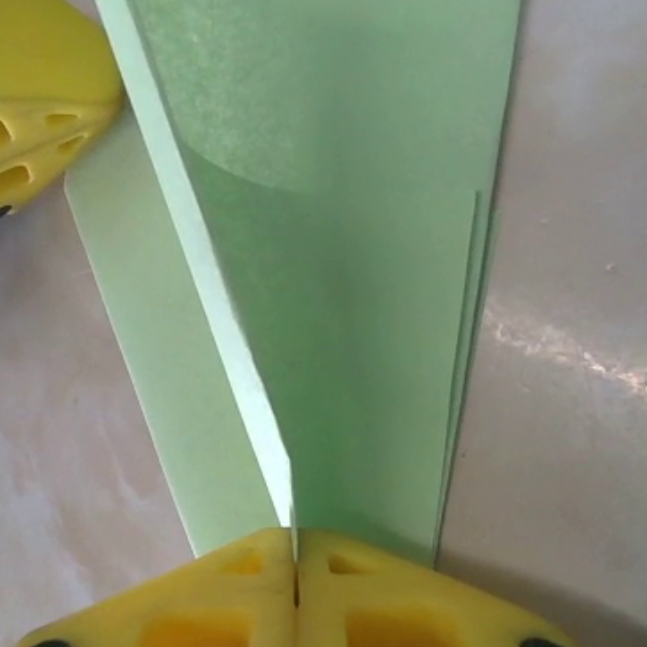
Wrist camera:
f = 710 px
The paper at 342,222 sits 1.9 inches from the gripper's fingertips.
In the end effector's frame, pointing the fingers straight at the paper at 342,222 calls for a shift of 0.3 inches right and 1.5 inches up.
